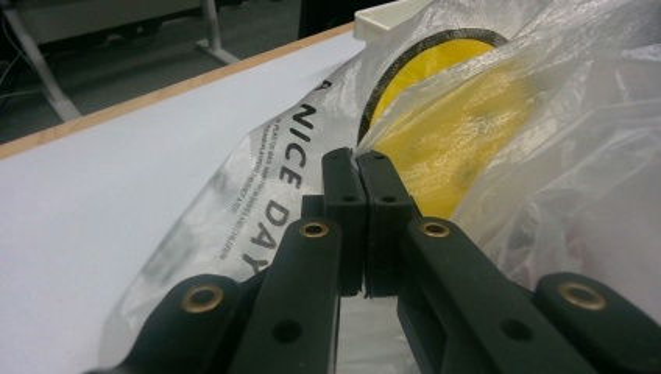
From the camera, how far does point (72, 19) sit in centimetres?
138.1

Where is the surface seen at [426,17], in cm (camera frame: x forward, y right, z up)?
(15.1, 4.3, 7.6)

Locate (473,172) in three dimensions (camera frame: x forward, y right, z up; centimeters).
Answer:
(14.3, 6.0, 0.6)

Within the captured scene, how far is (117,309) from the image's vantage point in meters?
0.20

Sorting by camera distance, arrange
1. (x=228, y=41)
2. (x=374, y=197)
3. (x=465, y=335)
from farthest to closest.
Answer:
(x=228, y=41) > (x=374, y=197) > (x=465, y=335)

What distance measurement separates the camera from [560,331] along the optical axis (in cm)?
5.7

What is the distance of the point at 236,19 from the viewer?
6.957ft

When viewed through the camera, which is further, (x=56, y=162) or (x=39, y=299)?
(x=56, y=162)

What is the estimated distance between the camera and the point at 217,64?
172.3 cm

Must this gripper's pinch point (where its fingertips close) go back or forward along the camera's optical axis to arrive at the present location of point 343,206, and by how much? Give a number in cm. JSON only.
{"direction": "back", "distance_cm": 2.3}

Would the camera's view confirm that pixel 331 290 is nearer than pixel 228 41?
Yes

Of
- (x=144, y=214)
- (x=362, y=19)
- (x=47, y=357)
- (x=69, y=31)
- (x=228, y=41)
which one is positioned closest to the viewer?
(x=47, y=357)

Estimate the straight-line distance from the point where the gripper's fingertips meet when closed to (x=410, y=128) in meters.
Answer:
0.05

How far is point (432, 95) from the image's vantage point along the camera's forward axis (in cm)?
13.9

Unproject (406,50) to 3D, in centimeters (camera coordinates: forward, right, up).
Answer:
(15.3, 3.4, 6.2)

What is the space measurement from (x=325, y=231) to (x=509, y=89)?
111mm

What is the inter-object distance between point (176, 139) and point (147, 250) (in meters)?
0.12

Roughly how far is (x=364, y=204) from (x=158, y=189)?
0.23m

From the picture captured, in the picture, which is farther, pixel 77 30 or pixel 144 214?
pixel 77 30

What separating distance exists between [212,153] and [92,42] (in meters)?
1.90

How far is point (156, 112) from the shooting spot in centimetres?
34.0

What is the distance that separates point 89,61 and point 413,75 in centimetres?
200.3

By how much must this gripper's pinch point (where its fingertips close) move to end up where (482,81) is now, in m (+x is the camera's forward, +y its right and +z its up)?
(0.031, 0.058, 0.039)

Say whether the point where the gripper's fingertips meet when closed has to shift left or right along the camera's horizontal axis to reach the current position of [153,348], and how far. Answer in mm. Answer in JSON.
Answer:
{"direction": "left", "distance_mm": 31}

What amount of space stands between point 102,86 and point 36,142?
1449 mm

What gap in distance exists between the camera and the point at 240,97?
374 millimetres

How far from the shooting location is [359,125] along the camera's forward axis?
16.1 cm
